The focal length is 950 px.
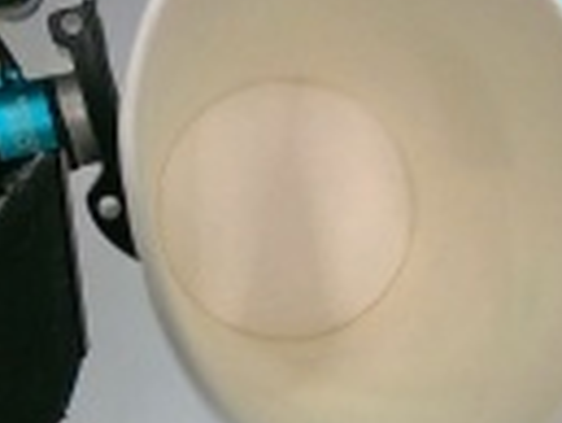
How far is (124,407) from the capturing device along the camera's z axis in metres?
0.24

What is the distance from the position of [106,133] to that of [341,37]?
0.04 metres

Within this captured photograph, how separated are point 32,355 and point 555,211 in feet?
0.26

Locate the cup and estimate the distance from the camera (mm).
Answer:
(376, 250), 164 mm

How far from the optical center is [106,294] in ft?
0.84

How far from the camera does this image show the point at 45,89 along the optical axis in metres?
0.14

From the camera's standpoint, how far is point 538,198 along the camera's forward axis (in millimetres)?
142

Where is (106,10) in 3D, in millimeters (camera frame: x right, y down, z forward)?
(-53, -61, 297)

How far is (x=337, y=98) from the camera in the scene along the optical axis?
163 millimetres

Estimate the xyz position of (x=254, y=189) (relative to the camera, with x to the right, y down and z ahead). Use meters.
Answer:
(-0.004, -0.004, 0.163)

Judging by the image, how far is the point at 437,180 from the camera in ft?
0.52

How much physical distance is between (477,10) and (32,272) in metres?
0.08

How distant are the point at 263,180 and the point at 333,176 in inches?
0.47

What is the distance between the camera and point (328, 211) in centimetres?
16.4

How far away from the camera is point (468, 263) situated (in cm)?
15.3
